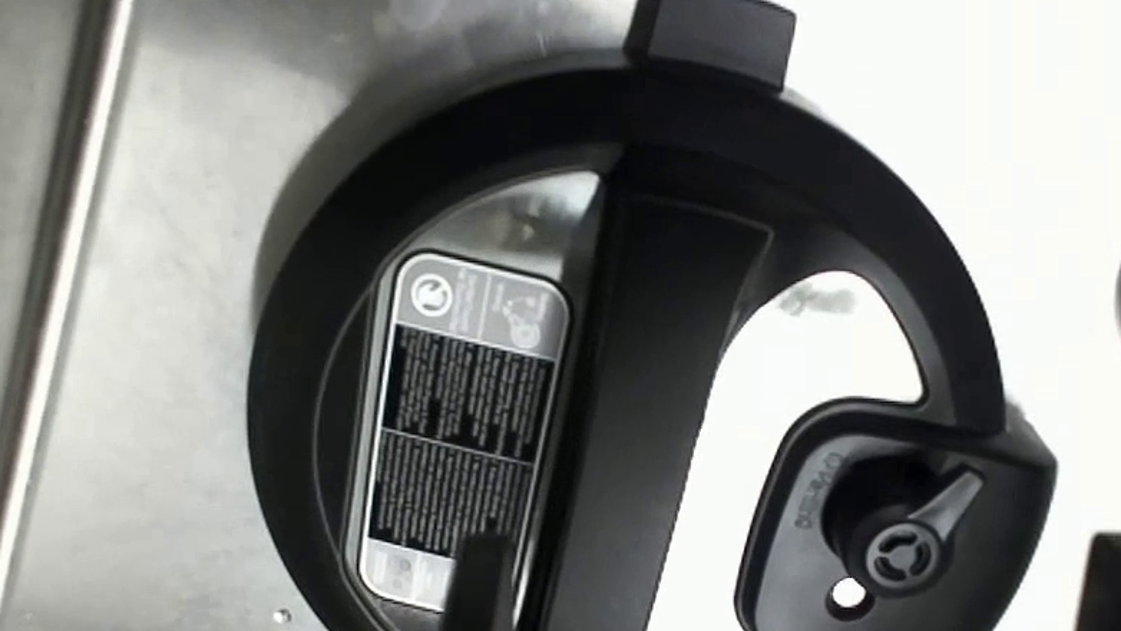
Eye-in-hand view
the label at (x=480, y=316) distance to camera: 27.9cm
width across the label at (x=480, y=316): 4.7cm
